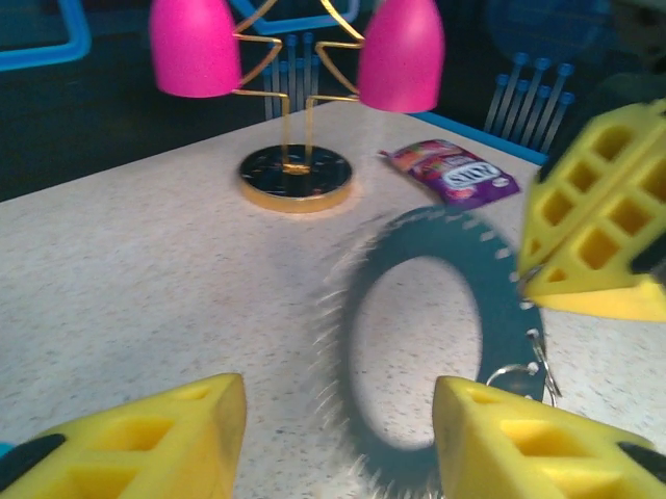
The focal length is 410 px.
Input: Tell me the distance from the viewpoint to the spot at pixel column 92, row 449. I need it in cm. Reply in plain English.
Output: The depth at the spot at pixel column 92, row 449 is 6.1 cm.
Input: Out of the spot at pixel column 466, row 429 and the spot at pixel column 75, row 63, which is closer in? Reply in plain English.
Output: Measured from the camera, the closer of the spot at pixel column 466, row 429 and the spot at pixel column 75, row 63 is the spot at pixel column 466, row 429.
Input: Estimate depth: the spot at pixel column 165, row 96. I need it in cm. Reply in plain English.
Output: Measured from the camera, the spot at pixel column 165, row 96 is 56.9 cm away.
Input: Taking depth into account, what's the distance between the spot at pixel column 165, row 96 and the spot at pixel column 75, row 63? I need it in cm. Reply in plain English.
Output: The 3D distance between the spot at pixel column 165, row 96 and the spot at pixel column 75, row 63 comes to 11.8 cm.
Input: Which has the larger distance to the camera, the spot at pixel column 382, row 34 or the spot at pixel column 496, row 173? Reply in plain English.
Output: Between the spot at pixel column 382, row 34 and the spot at pixel column 496, row 173, the object deeper in the scene is the spot at pixel column 496, row 173.
Input: Estimate the camera's range to the spot at pixel column 28, row 197. I need it in cm. Reply in plain English.
Output: The estimated depth of the spot at pixel column 28, row 197 from the camera is 49.2 cm.
